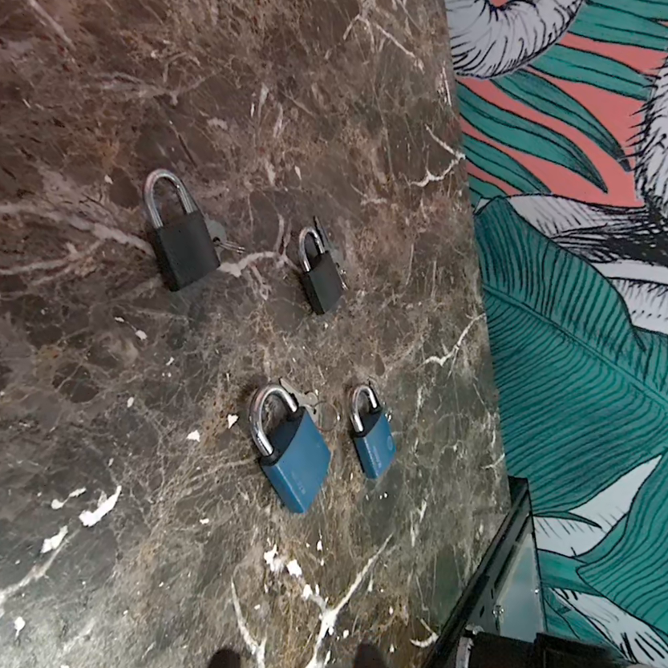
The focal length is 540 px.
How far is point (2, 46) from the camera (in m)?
0.204
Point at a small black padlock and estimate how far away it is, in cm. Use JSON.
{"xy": [321, 280], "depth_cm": 35.0}
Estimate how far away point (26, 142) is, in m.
0.209
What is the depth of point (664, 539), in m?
0.667
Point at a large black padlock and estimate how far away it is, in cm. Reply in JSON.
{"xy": [182, 250], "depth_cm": 25.6}
